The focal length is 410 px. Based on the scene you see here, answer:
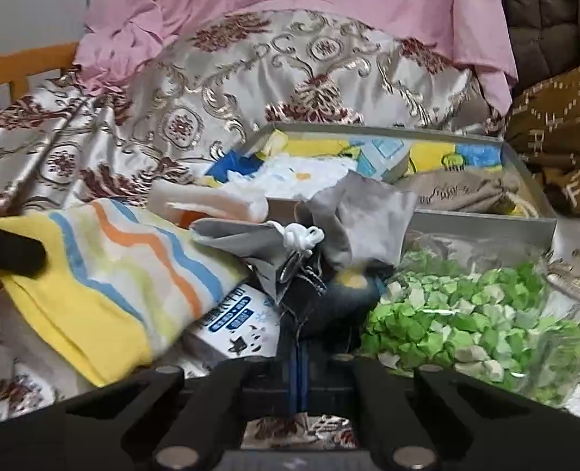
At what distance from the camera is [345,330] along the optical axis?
204 millimetres

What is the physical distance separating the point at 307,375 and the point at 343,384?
11 millimetres

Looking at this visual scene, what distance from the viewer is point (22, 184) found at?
30.1 cm

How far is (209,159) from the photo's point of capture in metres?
0.524

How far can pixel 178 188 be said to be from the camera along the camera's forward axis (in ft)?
0.996

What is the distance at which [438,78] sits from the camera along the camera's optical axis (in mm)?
593

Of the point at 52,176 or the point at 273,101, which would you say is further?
the point at 273,101

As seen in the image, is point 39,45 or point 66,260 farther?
point 39,45

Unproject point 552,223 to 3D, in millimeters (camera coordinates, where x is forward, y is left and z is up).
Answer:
(297, -227, 12)

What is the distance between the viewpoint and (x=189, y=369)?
22.2 centimetres

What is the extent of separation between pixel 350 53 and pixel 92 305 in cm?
56.7

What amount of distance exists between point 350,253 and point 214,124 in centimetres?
38.5

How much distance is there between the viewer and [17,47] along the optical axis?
1.068 meters

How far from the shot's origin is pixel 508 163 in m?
0.457

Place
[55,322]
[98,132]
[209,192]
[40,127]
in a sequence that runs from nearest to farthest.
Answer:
[55,322] → [209,192] → [40,127] → [98,132]

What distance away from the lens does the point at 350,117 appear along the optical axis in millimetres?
570

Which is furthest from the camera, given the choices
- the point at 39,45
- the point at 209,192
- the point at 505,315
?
the point at 39,45

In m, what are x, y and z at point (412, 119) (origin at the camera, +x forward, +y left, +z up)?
(0.567, -0.182, 0.174)

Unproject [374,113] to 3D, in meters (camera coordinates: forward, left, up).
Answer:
(0.569, -0.123, 0.180)

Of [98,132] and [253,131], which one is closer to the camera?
[98,132]

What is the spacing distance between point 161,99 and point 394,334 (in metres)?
0.503

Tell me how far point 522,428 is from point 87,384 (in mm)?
184

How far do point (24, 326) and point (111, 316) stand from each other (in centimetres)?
5.2
